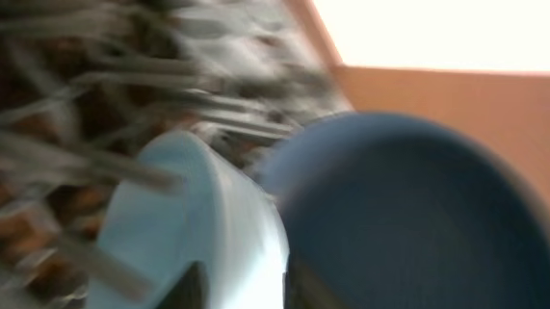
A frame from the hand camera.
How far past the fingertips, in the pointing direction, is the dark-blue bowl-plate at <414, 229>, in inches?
Looking down the gripper's axis, the fingertips are behind the dark-blue bowl-plate at <414, 229> by 3.7 inches.
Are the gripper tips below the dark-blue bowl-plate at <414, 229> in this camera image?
Yes.
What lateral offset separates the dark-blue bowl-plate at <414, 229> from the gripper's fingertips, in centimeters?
The off-center distance of the dark-blue bowl-plate at <414, 229> from the gripper centerline is 11.0 centimeters right.
